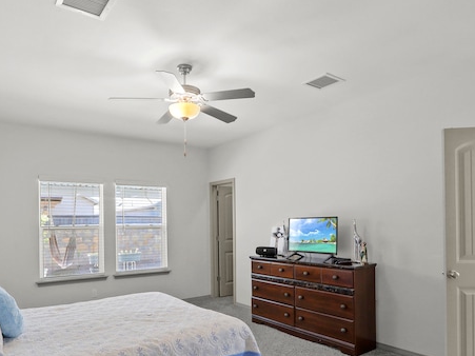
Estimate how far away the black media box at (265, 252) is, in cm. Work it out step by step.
Opposite edges: (255, 252), (277, 252)
Physical size ≈ 30.1 cm
Size in pixels = 277 - 255 = 22 px
Focal length ≈ 370 px
Depth = focal length · physical size / size in pixels = 370 · 30.1 / 22 = 506.2 cm
